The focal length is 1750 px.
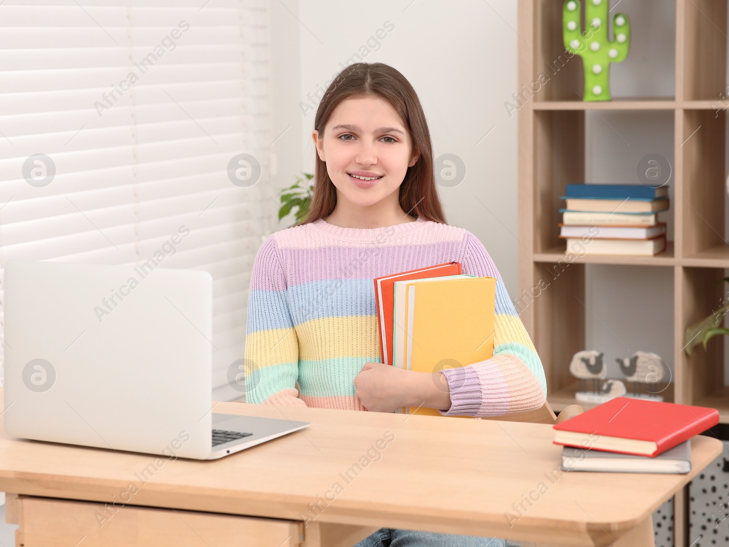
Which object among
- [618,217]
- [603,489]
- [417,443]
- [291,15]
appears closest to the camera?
[603,489]

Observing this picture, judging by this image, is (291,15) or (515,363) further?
(291,15)

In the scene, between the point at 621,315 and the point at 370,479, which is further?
the point at 621,315

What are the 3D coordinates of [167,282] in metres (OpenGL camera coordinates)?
(-0.24, -0.01, -2.15)

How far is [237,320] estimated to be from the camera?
5976 mm

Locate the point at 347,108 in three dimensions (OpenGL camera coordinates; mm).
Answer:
(-33, 316, -3342)

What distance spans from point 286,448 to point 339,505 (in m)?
0.39

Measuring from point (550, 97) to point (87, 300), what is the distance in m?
3.05

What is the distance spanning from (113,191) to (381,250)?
1.78m

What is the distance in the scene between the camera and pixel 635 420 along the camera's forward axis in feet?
7.10

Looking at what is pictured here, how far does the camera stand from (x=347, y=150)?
3.29m

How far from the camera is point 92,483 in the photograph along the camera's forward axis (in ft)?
6.87

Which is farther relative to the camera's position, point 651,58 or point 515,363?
point 651,58

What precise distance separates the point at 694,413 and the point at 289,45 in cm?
430

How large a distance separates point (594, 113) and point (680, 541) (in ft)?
4.78

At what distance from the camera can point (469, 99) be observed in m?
5.81

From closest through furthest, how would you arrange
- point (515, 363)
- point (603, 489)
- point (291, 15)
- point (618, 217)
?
point (603, 489)
point (515, 363)
point (618, 217)
point (291, 15)

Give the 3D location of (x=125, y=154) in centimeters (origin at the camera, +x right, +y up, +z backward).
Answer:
(-70, 35, -508)

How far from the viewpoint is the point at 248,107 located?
610cm

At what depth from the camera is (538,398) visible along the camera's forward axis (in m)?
3.00

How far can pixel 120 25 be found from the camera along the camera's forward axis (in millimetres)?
4993

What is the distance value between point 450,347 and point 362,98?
63cm

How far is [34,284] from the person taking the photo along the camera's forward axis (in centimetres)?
233
